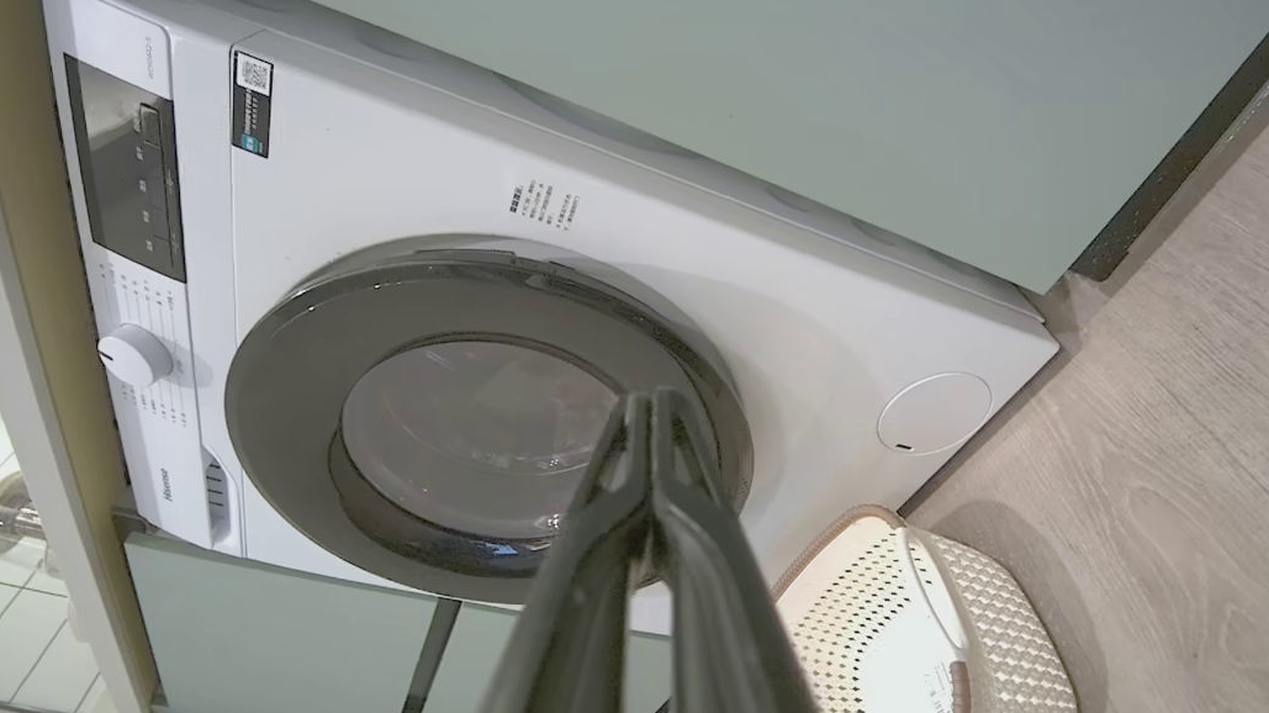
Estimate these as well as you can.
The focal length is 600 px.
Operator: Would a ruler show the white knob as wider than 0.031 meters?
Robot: Yes
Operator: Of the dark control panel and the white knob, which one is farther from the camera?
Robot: white knob
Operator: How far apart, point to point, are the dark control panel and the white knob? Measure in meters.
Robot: 0.175
